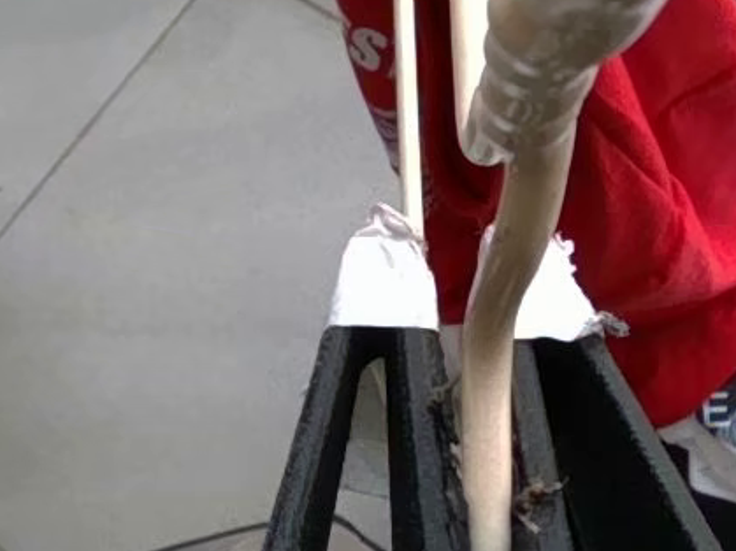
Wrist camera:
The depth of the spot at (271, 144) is one thousand one hundred thirty-eight millimetres.
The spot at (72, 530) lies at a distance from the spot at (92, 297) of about two hundred thirty-two millimetres.
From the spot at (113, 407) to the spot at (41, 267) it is one hundred eighty-three millimetres.
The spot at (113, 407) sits one thousand eighty-six millimetres from the camera.
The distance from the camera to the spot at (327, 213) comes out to one thousand ninety-three millimetres.
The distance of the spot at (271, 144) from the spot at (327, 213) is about one hundred two millimetres.
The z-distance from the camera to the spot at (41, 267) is one thousand one hundred seventy millimetres.
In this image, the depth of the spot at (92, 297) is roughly one thousand one hundred thirty-nine millimetres.
